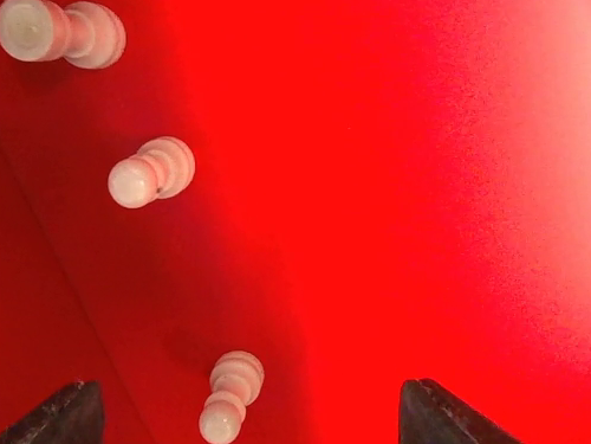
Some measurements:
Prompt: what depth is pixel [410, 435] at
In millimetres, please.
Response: 91

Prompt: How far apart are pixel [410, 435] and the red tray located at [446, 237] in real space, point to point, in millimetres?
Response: 58

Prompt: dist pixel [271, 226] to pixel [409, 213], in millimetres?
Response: 36

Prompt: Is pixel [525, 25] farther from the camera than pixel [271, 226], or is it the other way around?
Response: pixel [271, 226]

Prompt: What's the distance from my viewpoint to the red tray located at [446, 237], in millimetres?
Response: 135

